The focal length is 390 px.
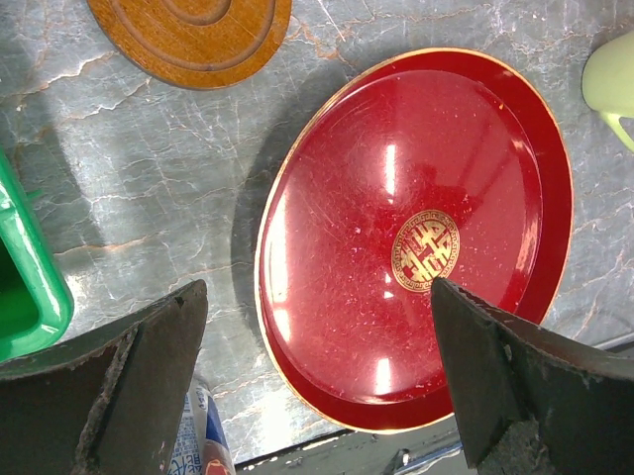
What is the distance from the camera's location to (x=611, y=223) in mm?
431

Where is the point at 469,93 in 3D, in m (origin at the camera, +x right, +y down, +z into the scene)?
(0.115, -0.114, 0.303)

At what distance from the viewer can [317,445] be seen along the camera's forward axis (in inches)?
12.71

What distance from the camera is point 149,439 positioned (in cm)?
10.1

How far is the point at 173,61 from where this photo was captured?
0.209 meters

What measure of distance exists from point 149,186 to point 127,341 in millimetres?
158

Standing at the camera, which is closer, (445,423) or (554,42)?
(554,42)

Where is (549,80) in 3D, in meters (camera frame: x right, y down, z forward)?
(0.202, -0.141, 0.343)

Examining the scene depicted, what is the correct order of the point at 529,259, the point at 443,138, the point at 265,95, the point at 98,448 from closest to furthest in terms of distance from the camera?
the point at 98,448 < the point at 265,95 < the point at 443,138 < the point at 529,259

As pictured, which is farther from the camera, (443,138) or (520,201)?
(520,201)

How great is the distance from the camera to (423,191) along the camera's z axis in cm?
30.6

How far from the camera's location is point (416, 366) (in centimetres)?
34.6

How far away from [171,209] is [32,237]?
0.085 m

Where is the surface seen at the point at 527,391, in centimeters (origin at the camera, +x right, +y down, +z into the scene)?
(4.2, 3.1, 7.9)

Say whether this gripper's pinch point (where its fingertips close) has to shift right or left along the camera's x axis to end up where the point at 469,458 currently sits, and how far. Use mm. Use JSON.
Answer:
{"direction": "right", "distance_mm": 45}

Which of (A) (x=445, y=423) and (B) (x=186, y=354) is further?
(A) (x=445, y=423)

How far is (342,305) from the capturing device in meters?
0.298

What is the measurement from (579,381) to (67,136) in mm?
241

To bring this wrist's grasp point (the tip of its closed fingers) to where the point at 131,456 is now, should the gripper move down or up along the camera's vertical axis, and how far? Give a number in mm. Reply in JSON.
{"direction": "down", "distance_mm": 33}

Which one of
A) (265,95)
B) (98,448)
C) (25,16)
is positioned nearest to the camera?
(98,448)

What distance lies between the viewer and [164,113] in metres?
0.222

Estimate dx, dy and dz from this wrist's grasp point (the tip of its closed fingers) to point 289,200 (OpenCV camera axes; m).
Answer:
(-0.020, -0.045, 0.112)

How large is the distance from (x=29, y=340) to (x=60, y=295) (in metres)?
0.023

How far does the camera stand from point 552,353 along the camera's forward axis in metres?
0.077

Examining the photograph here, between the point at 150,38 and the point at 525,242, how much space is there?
350mm

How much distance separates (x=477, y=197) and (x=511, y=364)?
0.271 metres

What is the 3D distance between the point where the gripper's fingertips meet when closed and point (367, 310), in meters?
0.168
